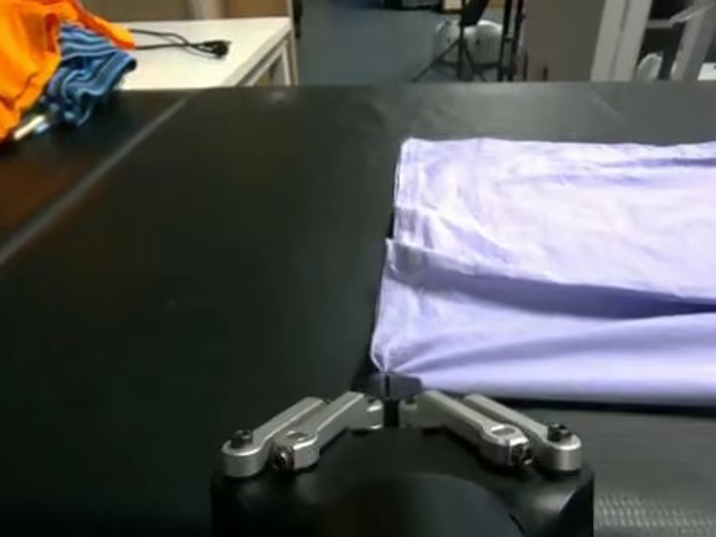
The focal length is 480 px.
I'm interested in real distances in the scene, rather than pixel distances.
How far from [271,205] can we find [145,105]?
1.125 feet

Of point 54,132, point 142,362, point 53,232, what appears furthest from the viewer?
point 54,132

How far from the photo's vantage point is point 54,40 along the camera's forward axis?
1.856 ft

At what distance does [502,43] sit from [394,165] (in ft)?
10.52

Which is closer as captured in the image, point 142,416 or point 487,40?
point 142,416

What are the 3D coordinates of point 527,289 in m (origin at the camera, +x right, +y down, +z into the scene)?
(0.095, 0.012, 0.267)

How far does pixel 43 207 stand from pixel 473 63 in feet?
11.19

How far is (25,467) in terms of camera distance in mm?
208

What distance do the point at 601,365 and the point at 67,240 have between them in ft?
1.21

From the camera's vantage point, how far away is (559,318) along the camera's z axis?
0.26m

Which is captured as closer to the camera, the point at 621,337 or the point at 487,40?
the point at 621,337

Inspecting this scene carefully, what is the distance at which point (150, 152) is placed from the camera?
497 mm

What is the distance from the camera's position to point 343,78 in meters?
3.61

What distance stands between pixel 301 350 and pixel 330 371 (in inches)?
0.88

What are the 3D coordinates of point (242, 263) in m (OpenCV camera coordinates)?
(-0.079, -0.003, 0.329)

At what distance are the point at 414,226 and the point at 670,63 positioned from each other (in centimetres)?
242.7

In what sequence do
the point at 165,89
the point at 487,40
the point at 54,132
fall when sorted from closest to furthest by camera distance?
the point at 54,132, the point at 165,89, the point at 487,40

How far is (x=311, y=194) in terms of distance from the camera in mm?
407

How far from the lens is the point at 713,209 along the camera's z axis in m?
0.35

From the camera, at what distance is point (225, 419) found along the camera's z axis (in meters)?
0.22

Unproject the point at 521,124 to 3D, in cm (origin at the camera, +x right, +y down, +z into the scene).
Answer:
(17.5, -15.3, 50.7)

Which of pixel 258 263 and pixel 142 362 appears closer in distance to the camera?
pixel 142 362

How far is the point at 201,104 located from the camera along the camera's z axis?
61.5cm
